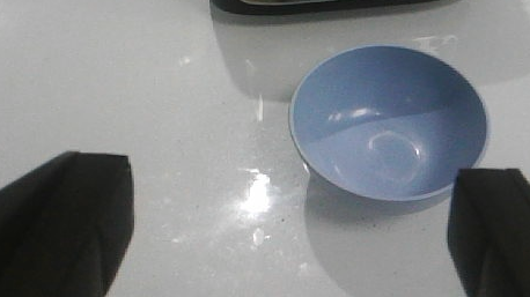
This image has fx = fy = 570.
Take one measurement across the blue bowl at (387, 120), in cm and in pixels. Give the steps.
Physical size ≈ 13.0 cm
Edge pixels: (293, 99), (483, 146)
Size in pixels = sqrt((483 - 293)^2 + (146 - 99)^2) = 196 px
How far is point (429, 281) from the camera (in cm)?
36.0
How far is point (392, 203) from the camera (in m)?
0.344
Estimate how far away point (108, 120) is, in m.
0.462
